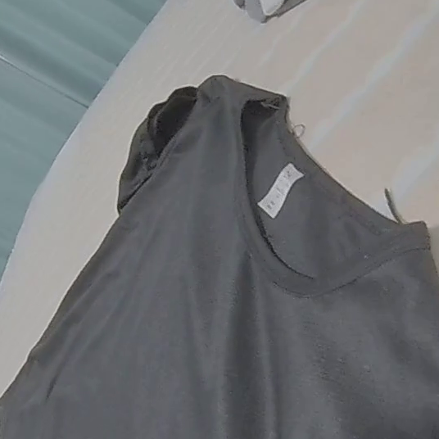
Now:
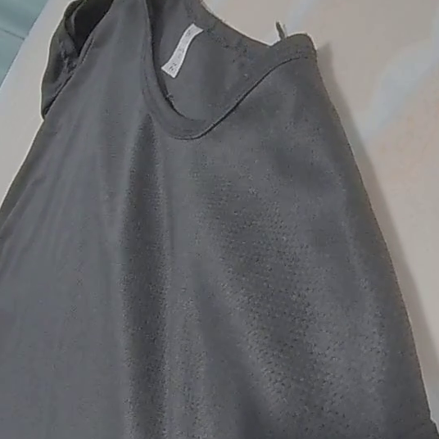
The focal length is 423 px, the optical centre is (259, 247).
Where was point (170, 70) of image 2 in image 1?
[268, 209]
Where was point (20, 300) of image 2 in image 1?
[89, 395]
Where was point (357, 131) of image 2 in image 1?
out of view
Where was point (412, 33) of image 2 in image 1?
out of view
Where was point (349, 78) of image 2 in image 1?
out of view
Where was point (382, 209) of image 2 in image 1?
out of view
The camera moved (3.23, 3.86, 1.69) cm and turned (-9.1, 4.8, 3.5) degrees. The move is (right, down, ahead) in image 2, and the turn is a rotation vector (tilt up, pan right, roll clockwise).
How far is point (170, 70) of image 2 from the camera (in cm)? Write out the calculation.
Same point in image 1: (268, 209)
Lens distortion: too large to triangulate
Estimated depth ≈ 22.6 cm
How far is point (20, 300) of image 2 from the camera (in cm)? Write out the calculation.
Same point in image 1: (89, 395)
Lens distortion: too large to triangulate
Estimated depth ≈ 32.9 cm
